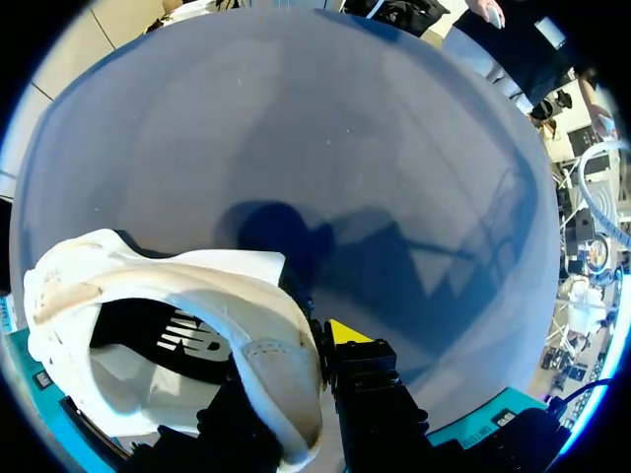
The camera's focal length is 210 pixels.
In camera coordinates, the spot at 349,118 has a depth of 0.163 metres.
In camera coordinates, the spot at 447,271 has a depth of 0.170 metres.
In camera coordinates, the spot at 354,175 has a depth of 0.160 metres.
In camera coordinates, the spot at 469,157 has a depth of 0.183 metres.
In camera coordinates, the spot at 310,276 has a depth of 0.152 metres.
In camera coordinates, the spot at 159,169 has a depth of 0.138 metres.
